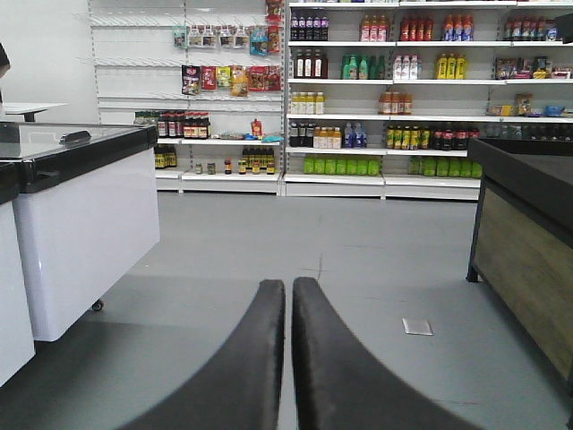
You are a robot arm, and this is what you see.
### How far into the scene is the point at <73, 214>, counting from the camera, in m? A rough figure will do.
Approximately 1.28 m

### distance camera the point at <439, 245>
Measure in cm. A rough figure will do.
Approximately 283 cm

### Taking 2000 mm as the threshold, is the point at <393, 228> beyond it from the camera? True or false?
True

